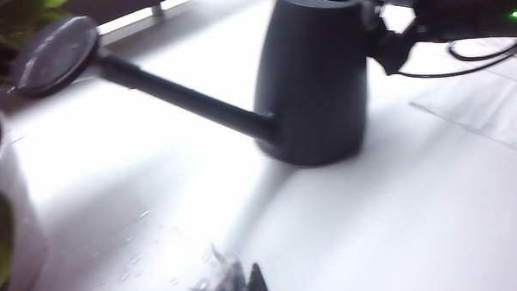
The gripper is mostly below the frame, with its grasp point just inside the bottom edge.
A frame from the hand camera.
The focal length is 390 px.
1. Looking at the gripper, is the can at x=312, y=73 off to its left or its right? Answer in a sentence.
To line up with the can at x=312, y=73, the gripper must shift right.
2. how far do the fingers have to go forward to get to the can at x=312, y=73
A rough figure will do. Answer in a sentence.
Moving straight along its axis, the tool tip reaches the level of the can at x=312, y=73 after 29 cm.
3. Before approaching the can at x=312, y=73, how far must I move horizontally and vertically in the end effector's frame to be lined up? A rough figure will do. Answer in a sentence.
The sideways and vertical offset from the gripper's axis to the can at x=312, y=73 is 4 cm to the right and 6 cm down.
